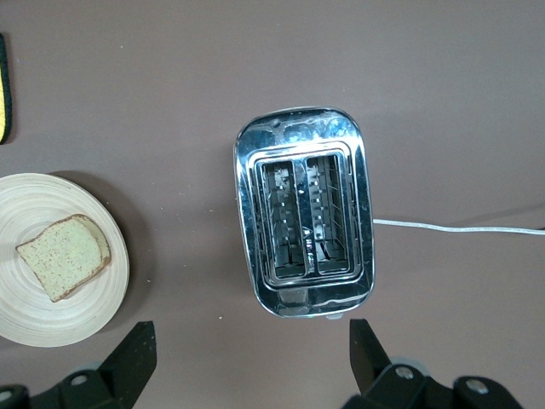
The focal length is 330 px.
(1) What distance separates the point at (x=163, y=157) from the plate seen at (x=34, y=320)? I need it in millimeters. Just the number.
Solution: 375
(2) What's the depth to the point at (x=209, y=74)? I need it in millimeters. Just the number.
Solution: 539
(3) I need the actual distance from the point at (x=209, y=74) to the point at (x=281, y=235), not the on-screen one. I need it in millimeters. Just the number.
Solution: 289
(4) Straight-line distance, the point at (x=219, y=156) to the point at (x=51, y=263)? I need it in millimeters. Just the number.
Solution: 350
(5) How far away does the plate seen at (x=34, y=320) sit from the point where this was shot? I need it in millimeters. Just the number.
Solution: 583
